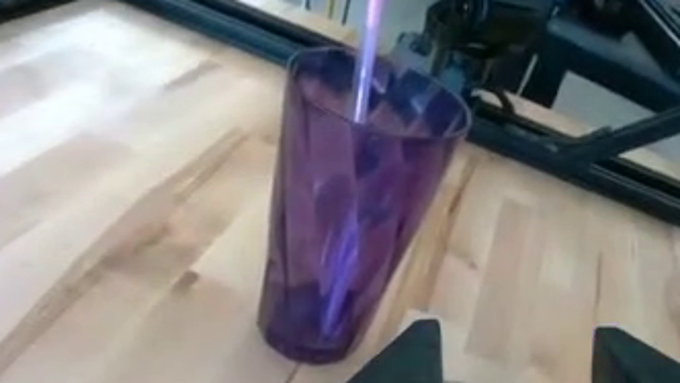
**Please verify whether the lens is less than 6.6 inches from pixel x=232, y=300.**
no

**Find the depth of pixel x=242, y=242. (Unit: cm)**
It's 45.2 centimeters away.

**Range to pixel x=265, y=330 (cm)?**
Around 38.1 centimeters.

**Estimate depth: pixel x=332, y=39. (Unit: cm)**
Roughly 74.8 centimeters.

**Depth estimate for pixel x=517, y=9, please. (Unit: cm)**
About 60.1 centimeters.

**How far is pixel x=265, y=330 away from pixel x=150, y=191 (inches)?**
It's about 5.8 inches.

